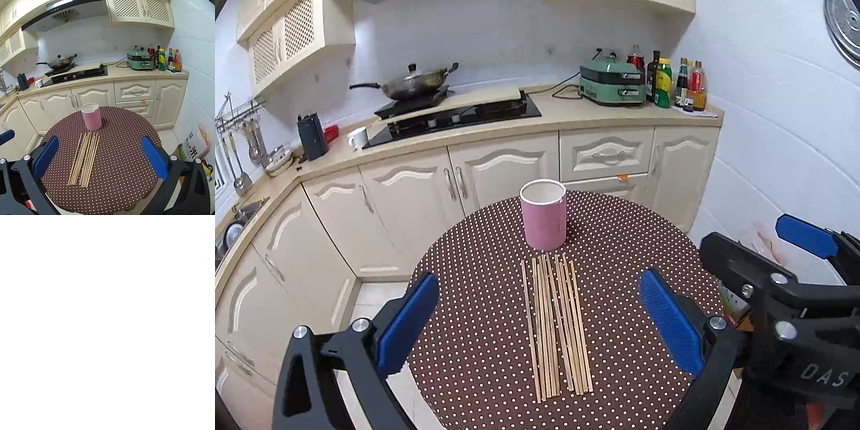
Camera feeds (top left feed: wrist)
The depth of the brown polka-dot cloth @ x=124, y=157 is 34.3 centimeters.
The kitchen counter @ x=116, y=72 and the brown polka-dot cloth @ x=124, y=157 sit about 79.5 centimeters from each other.
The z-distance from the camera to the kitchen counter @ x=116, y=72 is 94.6 centimeters.
